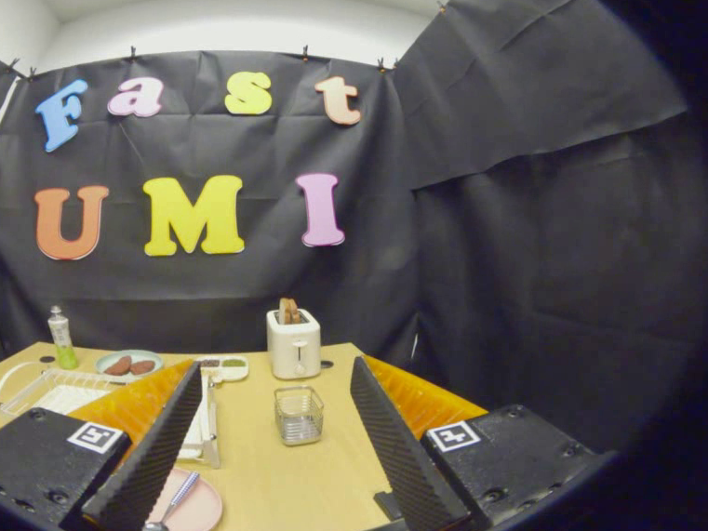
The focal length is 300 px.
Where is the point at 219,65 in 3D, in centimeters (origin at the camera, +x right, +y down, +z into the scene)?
(-50.5, -97.7, 89.4)

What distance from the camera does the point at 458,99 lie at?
0.838m

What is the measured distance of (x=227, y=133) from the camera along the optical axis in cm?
93.8

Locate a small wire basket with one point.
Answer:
[299, 414]

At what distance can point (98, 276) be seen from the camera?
74.5 cm

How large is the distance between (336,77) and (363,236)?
0.855 m

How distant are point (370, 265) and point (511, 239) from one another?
585mm

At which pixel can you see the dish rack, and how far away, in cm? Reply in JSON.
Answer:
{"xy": [57, 388], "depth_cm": 36.8}

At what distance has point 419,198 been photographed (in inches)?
47.62

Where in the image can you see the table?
[280,482]

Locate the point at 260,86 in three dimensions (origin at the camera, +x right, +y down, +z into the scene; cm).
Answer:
(-34.0, -85.4, 98.4)

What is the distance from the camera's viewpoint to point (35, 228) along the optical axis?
59.9cm

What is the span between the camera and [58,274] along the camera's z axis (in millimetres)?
661

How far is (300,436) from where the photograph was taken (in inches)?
17.59

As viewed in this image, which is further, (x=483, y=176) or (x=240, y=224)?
(x=240, y=224)

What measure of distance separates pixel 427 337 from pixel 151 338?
1047 millimetres

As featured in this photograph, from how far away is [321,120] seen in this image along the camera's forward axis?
1.097 meters

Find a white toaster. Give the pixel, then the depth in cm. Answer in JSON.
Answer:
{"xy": [294, 343], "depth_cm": 71.0}

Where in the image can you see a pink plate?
(196, 513)

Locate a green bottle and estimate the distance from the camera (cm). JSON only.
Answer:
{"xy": [61, 338], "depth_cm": 49.0}

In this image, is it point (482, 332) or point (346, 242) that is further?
point (346, 242)

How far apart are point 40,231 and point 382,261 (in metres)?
1.351
